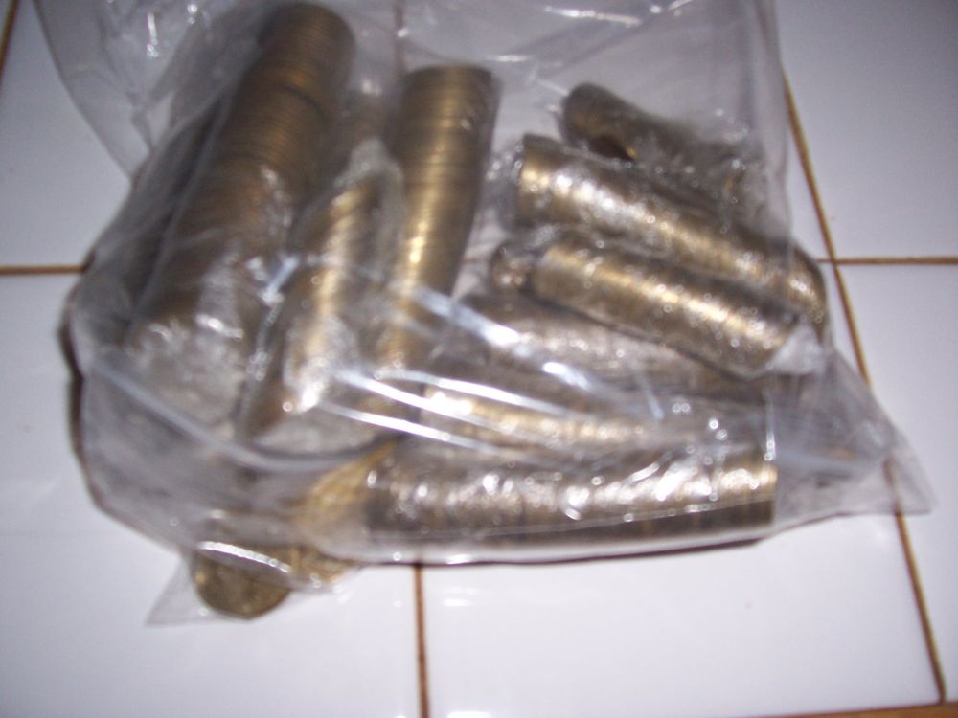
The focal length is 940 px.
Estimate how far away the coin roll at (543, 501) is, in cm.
19.4
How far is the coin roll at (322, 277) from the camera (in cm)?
20.6
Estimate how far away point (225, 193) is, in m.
0.199
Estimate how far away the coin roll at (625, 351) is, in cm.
21.0
